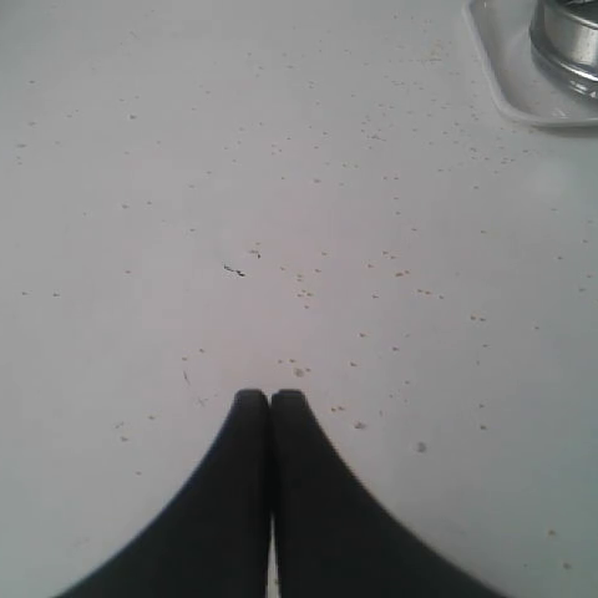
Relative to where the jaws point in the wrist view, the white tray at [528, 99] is 3.5 centimeters up.
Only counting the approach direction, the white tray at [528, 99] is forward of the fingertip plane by 32.4 centimeters.
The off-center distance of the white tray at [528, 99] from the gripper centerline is 17.7 centimeters right.
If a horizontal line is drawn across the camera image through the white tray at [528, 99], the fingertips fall below it.
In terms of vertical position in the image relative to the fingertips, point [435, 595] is further down.
